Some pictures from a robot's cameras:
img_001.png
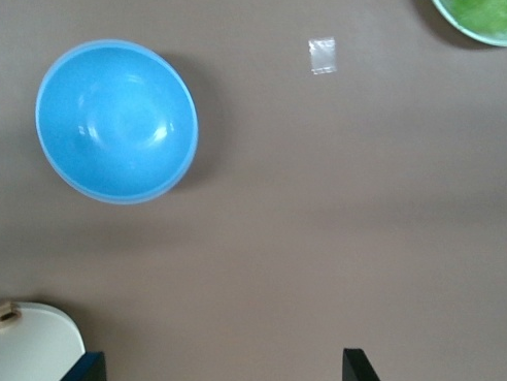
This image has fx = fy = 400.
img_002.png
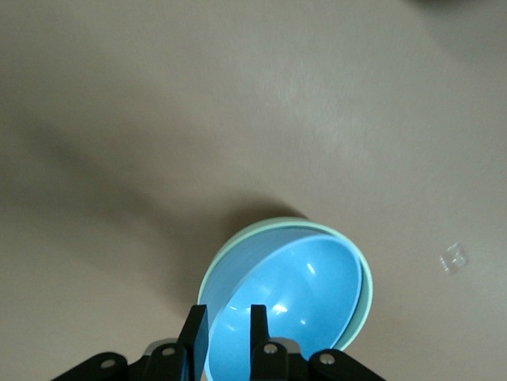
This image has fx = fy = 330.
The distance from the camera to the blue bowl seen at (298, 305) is 28.3 cm.
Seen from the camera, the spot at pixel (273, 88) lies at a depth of 25.6 cm.
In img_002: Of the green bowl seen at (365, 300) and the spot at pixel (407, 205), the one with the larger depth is the spot at pixel (407, 205).
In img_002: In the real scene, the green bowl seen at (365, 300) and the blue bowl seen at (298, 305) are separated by 5.8 cm, point to point.
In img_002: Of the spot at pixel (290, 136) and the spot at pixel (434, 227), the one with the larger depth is the spot at pixel (434, 227).
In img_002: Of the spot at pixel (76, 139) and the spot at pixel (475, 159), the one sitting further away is the spot at pixel (475, 159).
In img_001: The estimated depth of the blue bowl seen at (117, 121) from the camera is 38.1 cm.
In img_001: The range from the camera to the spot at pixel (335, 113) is 40.7 cm.
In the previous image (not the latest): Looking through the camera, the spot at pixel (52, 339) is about 38.9 cm away.
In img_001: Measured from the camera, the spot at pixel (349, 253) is 44.7 cm away.
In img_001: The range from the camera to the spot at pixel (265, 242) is 43.6 cm.
